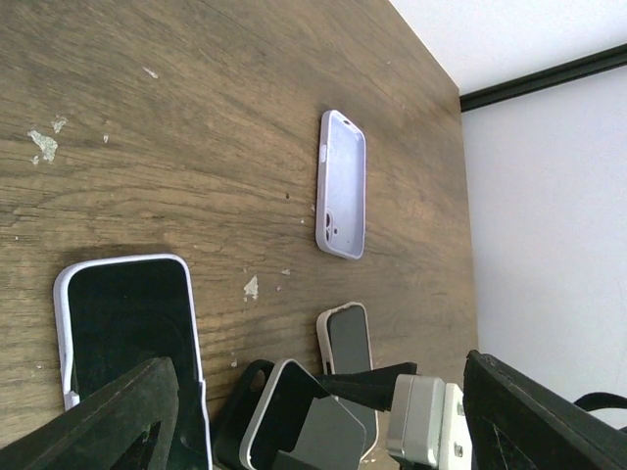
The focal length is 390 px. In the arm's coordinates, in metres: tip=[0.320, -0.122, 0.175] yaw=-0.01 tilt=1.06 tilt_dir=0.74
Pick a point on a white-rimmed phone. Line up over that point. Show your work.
White-rimmed phone: at (122, 308)
Going straight down, the gripper lands at: (69, 348)
Error right in the image ≈ 0.025 m
Error up in the image ≈ 0.020 m
Image right, in the arm's axes = (cos(yaw), sin(yaw)) = (cos(-0.01), sin(-0.01)) = (1.000, -0.010)
Image up, in the arm's axes = (-sin(yaw), cos(yaw)) = (0.010, 1.000)
Move = error right × image right + error up × image up = 0.025 × (1.000, -0.010) + 0.020 × (0.010, 1.000) = (0.025, 0.020) m
Goal = tip + move = (0.320, -0.122) + (0.025, 0.020) = (0.345, -0.102) m
Distance to move = √(0.025² + 0.020²) = 0.032 m
Lined up already (within 0.02 m)? 0.032 ≥ 0.02, so no
